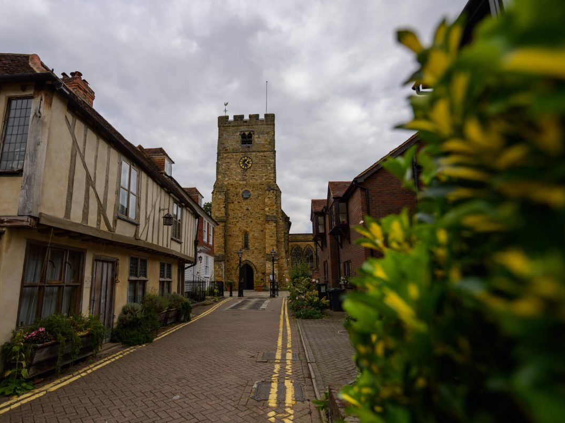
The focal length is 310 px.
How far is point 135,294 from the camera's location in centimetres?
1047

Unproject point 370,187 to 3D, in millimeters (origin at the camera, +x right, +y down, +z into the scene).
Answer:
(3667, -986, 13228)

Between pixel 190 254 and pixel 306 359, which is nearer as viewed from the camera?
pixel 306 359

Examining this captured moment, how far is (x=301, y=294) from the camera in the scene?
1530 cm

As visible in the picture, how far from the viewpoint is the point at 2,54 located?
25.3 feet

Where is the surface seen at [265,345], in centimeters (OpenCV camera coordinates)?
(-47, 366, 861)

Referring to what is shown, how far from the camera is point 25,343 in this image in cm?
551

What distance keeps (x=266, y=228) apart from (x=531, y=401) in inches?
1337

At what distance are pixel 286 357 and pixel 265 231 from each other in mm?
27542

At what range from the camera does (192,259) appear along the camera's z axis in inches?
632

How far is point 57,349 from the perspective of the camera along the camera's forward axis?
5.92m

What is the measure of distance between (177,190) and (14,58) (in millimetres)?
7280

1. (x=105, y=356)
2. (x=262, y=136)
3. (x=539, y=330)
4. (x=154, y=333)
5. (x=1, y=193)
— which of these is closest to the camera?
(x=539, y=330)

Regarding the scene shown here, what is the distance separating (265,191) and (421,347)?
35.0 m

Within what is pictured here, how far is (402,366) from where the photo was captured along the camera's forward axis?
101 centimetres

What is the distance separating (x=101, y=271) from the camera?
8529mm

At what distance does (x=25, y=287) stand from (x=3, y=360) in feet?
4.39

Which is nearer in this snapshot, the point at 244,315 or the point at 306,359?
the point at 306,359

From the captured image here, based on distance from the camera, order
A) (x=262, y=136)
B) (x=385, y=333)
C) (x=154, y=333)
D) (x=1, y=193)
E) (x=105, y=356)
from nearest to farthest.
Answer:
1. (x=385, y=333)
2. (x=1, y=193)
3. (x=105, y=356)
4. (x=154, y=333)
5. (x=262, y=136)

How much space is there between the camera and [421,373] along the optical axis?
100 centimetres

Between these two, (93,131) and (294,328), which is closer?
(93,131)

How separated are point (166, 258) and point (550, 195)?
547 inches

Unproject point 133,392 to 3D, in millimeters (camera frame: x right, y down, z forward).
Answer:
(-2494, 3016, 5217)
